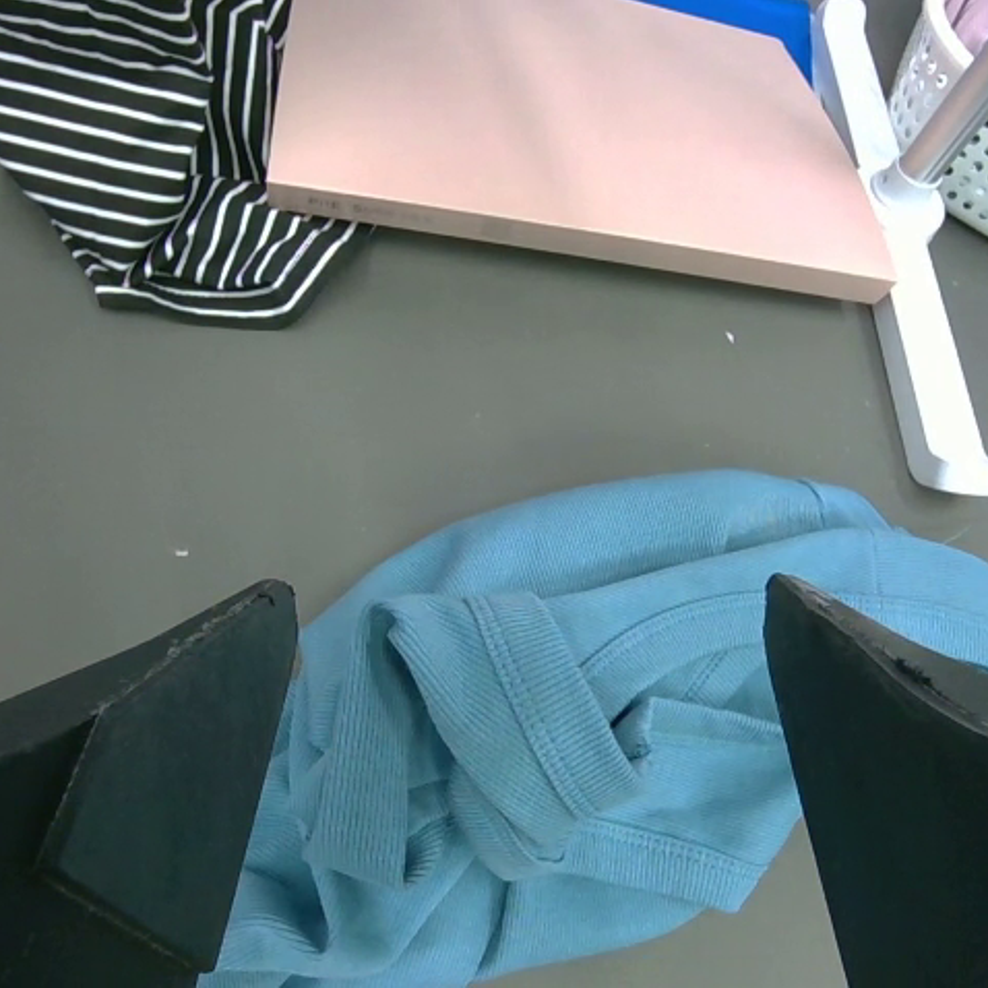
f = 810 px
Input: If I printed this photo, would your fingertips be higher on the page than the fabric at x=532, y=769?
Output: Yes.
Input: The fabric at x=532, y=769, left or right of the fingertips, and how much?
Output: Just about 0.2 cm right.
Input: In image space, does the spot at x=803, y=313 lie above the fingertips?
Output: Yes.
